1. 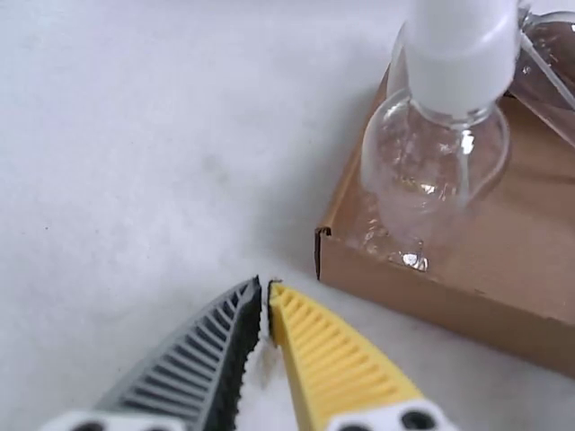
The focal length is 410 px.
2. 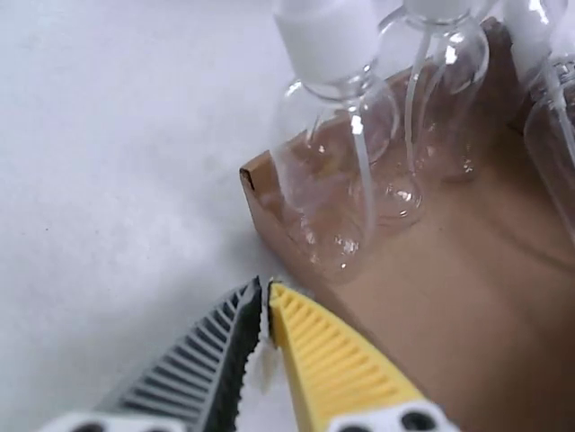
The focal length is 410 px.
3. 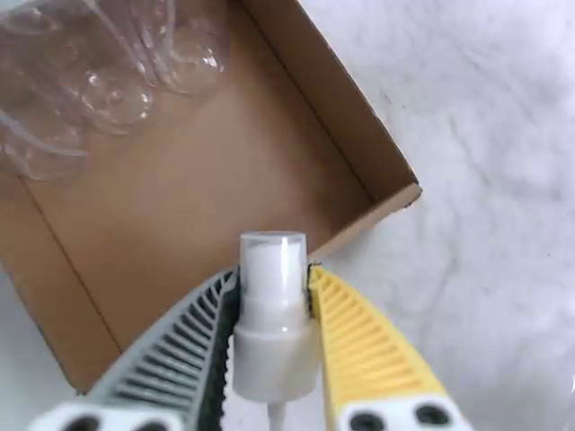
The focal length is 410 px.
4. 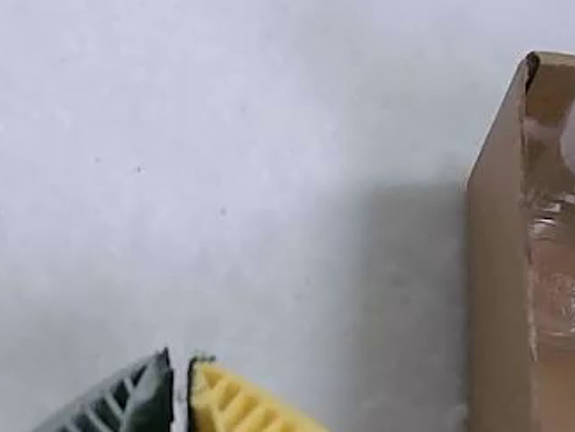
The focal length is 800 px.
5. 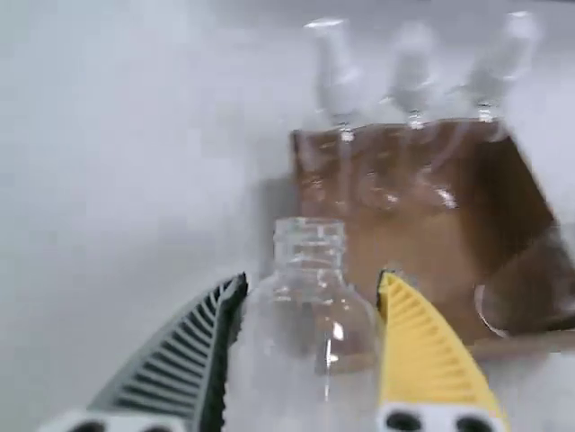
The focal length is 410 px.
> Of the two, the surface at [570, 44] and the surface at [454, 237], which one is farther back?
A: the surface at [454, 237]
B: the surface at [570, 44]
B
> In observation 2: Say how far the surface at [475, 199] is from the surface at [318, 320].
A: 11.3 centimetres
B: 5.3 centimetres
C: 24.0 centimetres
A
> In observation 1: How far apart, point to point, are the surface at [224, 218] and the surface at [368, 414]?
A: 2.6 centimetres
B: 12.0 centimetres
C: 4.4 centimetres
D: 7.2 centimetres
B
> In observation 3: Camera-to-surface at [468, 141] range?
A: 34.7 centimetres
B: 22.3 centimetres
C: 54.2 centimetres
B
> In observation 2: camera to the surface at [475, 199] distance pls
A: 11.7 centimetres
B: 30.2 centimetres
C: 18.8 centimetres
C
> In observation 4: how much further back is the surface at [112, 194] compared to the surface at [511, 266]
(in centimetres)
2.7 centimetres
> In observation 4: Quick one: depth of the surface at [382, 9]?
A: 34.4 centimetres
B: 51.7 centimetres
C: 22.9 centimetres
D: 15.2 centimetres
C
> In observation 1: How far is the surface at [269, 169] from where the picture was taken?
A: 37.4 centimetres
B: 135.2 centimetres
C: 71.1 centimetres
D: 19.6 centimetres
D
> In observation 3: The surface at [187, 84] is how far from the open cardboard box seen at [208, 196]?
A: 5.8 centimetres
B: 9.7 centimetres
A
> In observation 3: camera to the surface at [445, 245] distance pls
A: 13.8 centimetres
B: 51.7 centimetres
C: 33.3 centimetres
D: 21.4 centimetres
D
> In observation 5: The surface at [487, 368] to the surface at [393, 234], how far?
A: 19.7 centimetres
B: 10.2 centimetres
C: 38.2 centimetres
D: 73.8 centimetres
B
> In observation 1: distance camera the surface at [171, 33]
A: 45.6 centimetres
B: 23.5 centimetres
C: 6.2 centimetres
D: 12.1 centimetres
B
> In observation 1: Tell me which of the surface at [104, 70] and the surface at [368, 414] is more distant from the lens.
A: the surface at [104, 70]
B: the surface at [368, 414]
A
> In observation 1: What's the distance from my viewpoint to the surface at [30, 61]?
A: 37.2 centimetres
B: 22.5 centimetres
B
